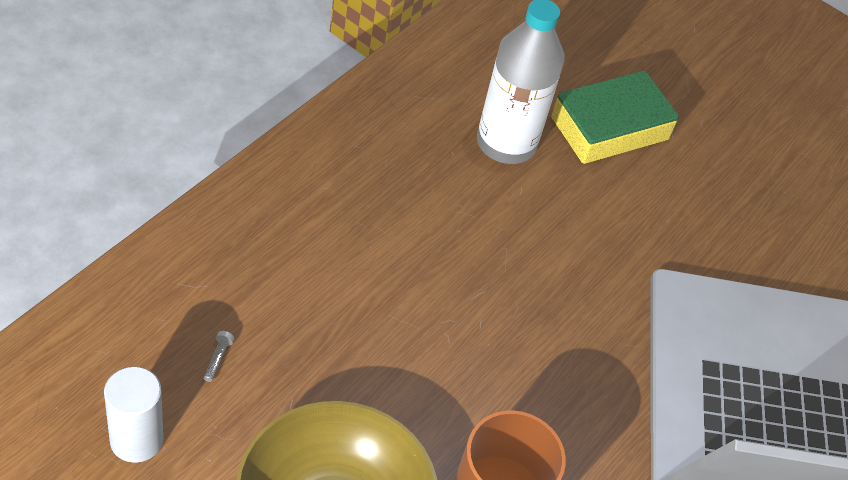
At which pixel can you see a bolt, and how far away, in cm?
(218, 353), 112.4 cm

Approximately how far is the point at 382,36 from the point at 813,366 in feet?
4.306

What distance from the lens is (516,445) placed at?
108.9 cm

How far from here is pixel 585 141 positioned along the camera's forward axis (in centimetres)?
131.3

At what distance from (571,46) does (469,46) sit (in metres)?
0.117

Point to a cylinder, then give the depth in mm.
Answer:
(134, 414), 1000 mm

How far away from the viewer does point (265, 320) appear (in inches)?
45.86

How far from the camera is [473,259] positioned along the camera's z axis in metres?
1.239

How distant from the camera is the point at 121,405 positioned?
39.44 inches

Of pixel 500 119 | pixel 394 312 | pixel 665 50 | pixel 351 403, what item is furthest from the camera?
pixel 665 50

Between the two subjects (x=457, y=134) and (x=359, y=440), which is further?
(x=457, y=134)

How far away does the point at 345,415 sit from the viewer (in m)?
1.078

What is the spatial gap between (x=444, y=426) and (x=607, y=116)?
0.394 m

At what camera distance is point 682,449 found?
1.129 meters

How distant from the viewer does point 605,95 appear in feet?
4.417

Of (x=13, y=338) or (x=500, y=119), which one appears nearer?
(x=13, y=338)

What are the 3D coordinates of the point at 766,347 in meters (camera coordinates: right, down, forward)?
(0.322, 0.101, 1.209)

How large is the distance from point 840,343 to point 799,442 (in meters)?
0.127

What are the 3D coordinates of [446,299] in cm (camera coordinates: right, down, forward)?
(2.1, 5.6, 120.6)
